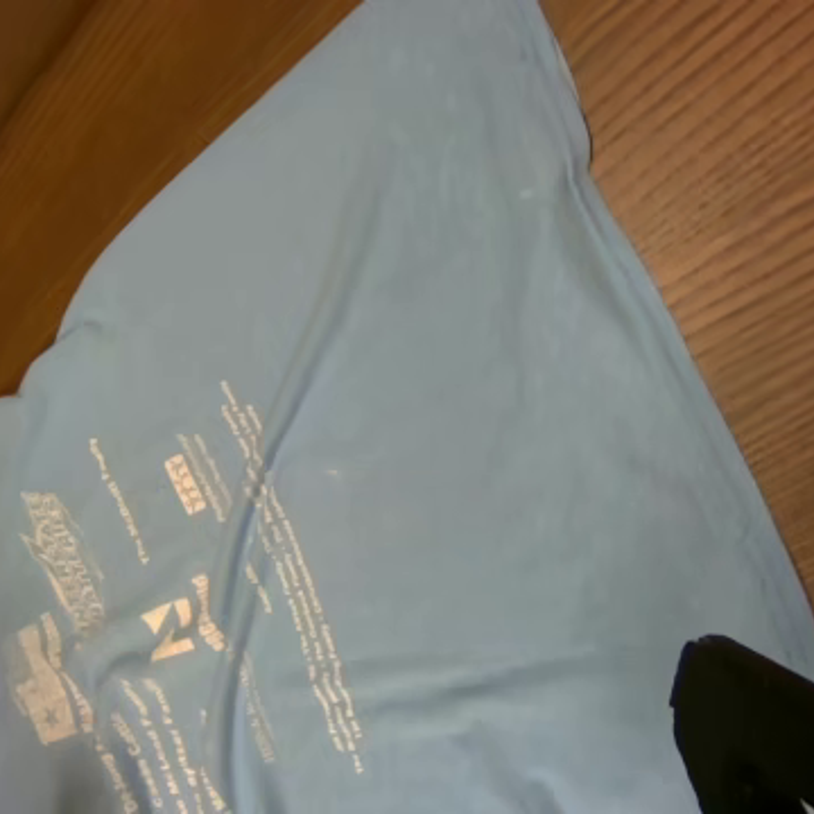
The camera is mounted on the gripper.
Prompt: Please say distance from gripper finger tip until the light blue T-shirt @ (333, 541). (Unit: m) Answer in JSON.
Response: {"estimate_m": 0.349}

